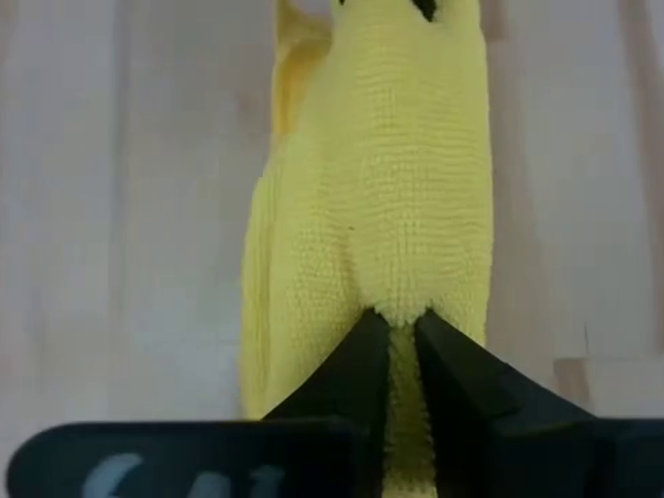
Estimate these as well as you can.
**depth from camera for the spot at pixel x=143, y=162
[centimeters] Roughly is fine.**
Its depth is about 15 cm.

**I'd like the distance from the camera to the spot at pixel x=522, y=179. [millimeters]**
Roughly 129 mm.

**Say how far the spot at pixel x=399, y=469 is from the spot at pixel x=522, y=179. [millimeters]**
About 87 mm.

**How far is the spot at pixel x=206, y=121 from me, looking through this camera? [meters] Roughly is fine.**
Its depth is about 0.15 m.

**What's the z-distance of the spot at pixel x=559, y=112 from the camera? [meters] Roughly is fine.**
That's 0.13 m.

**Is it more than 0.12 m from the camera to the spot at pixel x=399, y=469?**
No

